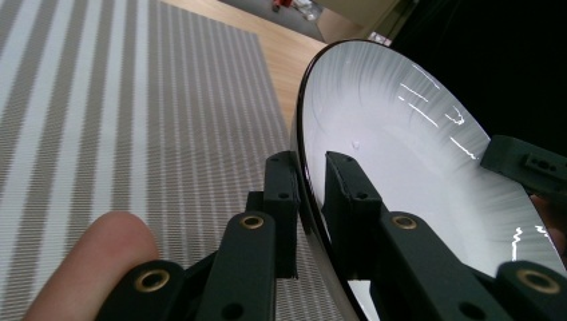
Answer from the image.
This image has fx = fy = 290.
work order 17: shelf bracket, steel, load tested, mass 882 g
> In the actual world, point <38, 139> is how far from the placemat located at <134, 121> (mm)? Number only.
65
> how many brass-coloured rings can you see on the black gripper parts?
there are four brass-coloured rings.
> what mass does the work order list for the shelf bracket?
the work order lists the bracket's mass as 882 g.
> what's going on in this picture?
a black gripper is holding a shiny white dish with a dark rim by its edge, next to a grey and white striped mat on a wooden surface.
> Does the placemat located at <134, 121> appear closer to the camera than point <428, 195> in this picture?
no
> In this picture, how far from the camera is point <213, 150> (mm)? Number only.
267
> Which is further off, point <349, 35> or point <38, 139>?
point <349, 35>
